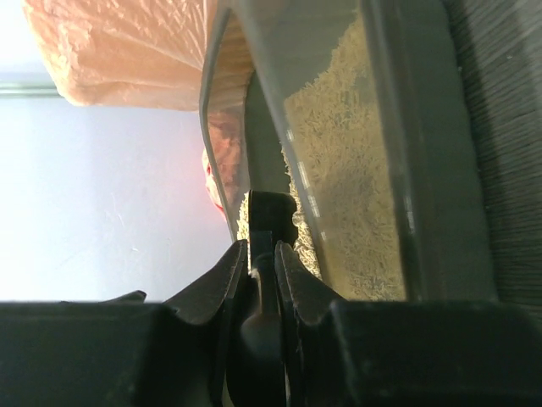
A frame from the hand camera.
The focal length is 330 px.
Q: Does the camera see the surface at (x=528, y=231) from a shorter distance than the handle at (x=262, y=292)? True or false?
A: False
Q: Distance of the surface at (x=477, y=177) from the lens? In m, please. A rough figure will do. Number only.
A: 0.16
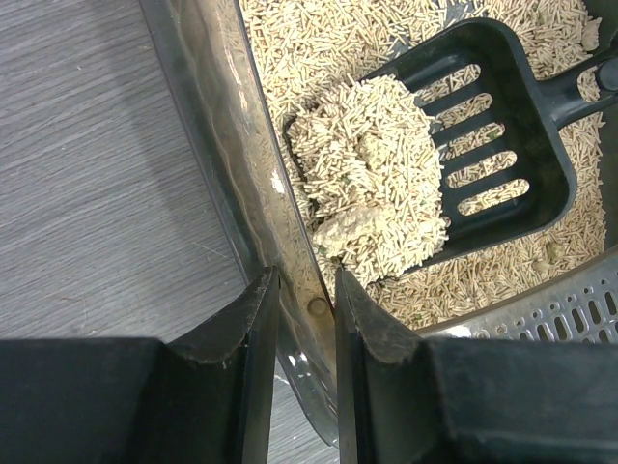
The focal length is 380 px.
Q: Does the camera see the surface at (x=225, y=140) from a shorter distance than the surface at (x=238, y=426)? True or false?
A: False
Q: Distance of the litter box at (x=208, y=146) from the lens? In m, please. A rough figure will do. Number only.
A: 0.14
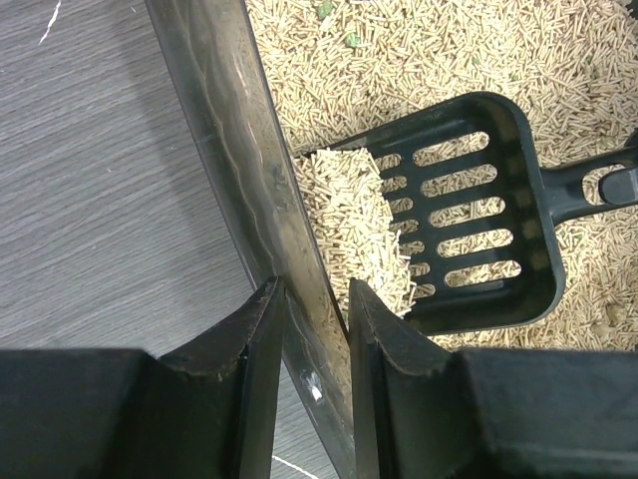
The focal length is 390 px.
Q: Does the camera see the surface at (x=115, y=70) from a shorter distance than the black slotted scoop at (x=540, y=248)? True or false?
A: False
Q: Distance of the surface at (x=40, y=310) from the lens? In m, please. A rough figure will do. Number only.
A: 0.21
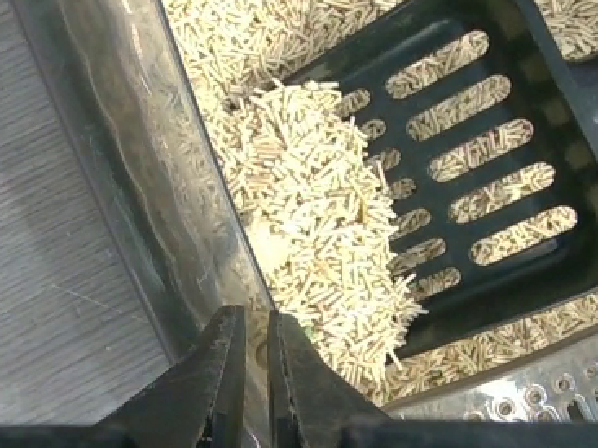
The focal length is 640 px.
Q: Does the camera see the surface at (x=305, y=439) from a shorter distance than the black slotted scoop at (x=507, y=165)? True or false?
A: True
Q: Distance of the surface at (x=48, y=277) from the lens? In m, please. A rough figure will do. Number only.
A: 0.22
